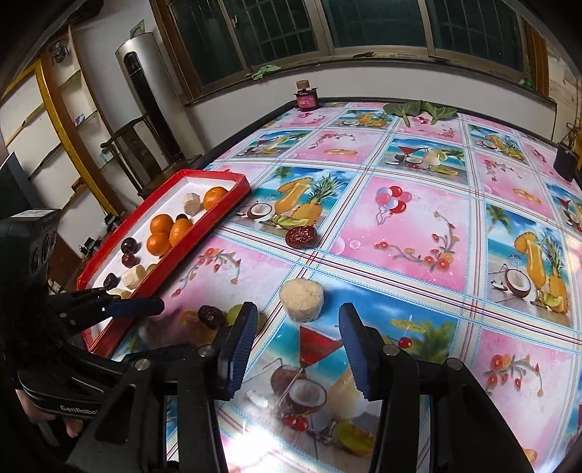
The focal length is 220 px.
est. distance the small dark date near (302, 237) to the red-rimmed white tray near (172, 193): 31.5 centimeters.
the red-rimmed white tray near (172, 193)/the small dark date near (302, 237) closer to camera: The small dark date.
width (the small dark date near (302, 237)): 2.8 centimeters.
